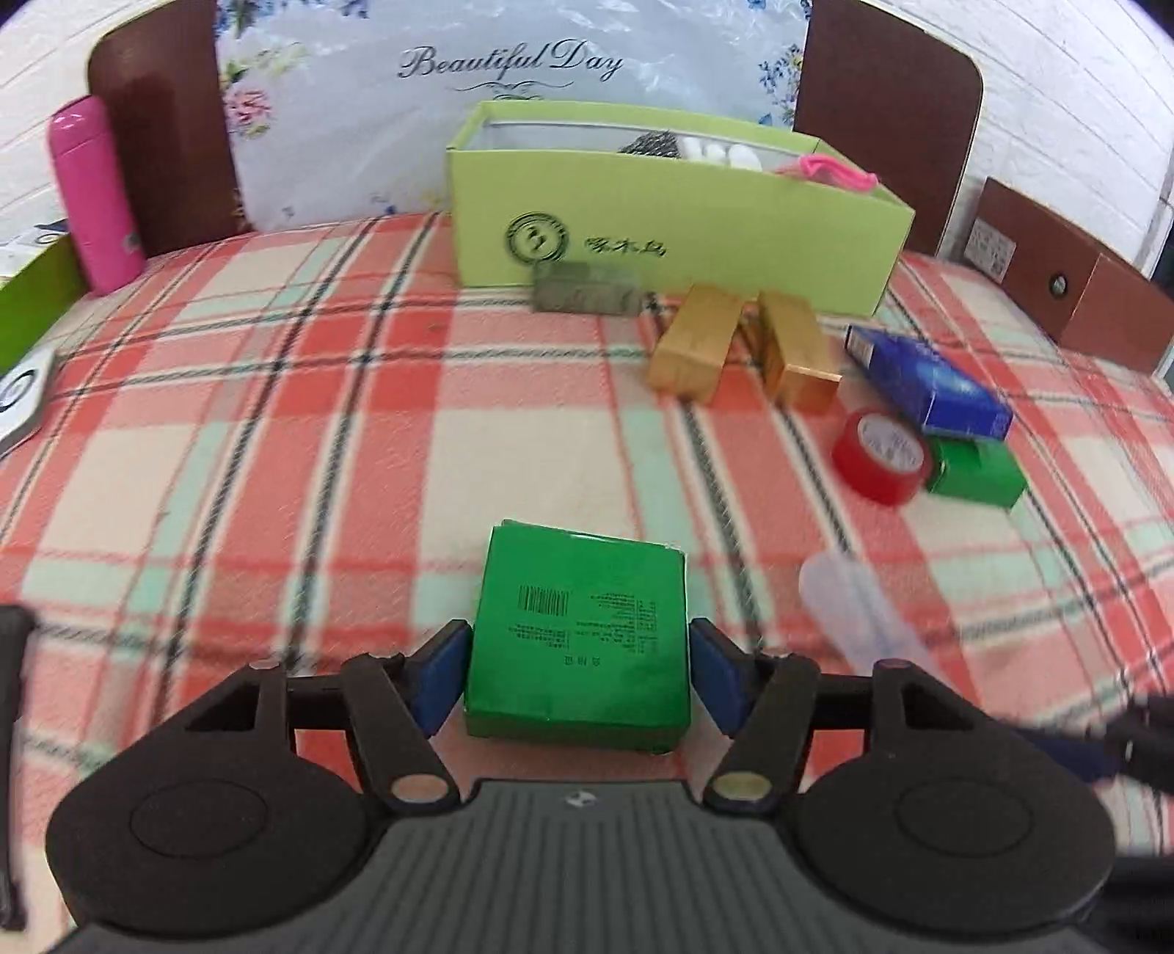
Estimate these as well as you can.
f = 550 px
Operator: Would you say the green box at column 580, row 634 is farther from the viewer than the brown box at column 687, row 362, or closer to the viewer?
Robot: closer
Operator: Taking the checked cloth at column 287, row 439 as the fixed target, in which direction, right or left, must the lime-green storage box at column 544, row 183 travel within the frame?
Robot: left
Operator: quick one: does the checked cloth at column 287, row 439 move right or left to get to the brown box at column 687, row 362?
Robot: right
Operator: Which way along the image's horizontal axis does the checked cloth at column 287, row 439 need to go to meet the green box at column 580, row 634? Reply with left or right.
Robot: right
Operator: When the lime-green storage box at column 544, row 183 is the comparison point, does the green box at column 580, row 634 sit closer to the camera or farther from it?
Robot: closer
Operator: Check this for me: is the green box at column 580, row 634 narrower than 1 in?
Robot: No
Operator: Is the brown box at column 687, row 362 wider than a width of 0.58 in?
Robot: Yes
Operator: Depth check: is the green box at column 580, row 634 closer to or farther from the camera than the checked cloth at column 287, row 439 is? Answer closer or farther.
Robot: closer
